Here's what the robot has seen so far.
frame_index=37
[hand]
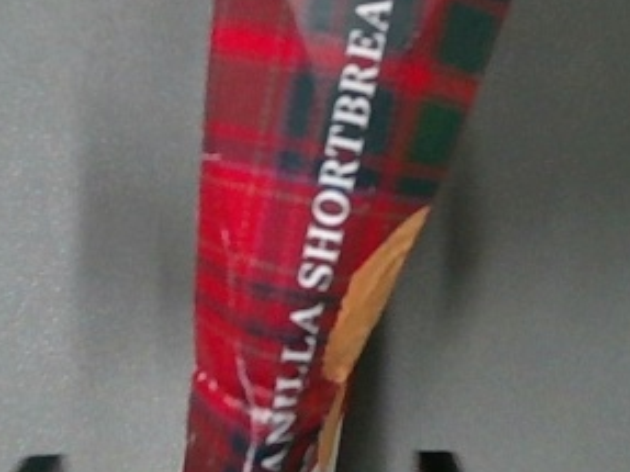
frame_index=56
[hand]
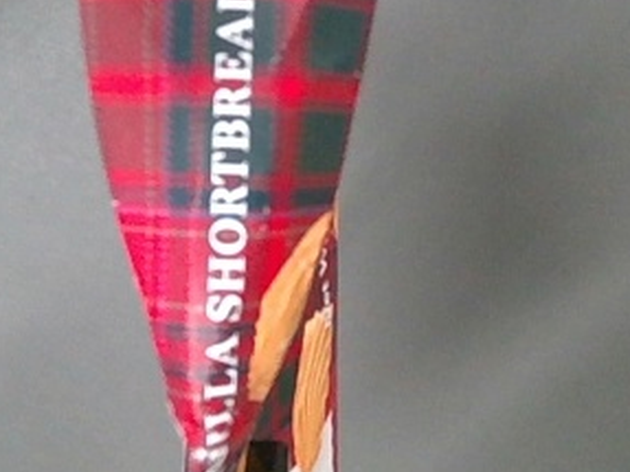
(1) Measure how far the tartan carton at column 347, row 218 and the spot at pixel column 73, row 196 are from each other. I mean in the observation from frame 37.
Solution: approximately 3.8 inches
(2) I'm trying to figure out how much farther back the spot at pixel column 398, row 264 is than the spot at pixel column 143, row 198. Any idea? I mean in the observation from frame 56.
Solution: approximately 14.9 inches
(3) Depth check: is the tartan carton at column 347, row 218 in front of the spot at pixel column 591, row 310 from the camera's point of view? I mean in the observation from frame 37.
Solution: yes
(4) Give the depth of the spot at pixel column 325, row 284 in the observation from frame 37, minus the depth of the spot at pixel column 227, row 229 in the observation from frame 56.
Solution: 1.3 inches
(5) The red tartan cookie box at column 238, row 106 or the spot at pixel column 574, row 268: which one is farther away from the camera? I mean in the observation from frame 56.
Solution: the spot at pixel column 574, row 268
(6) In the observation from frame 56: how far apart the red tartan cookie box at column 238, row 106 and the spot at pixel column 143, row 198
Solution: approximately 0.6 inches
